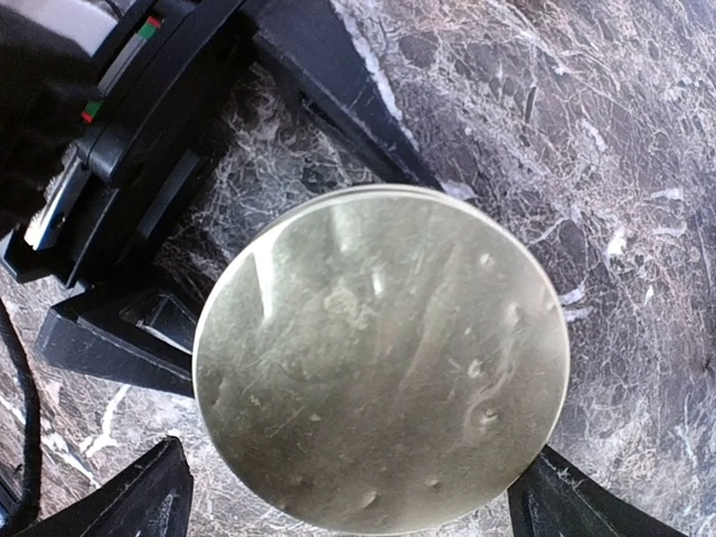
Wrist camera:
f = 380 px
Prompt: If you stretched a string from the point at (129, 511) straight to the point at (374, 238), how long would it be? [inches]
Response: approx 3.1 inches

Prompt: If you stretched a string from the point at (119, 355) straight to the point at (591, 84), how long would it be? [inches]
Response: approx 7.9 inches

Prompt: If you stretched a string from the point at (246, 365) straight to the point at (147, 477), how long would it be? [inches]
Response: approx 1.5 inches

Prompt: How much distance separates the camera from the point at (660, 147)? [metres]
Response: Around 0.128 metres.

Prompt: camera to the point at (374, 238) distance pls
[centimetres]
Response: 7.0 centimetres from the camera.

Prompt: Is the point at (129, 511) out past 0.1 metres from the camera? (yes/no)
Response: no

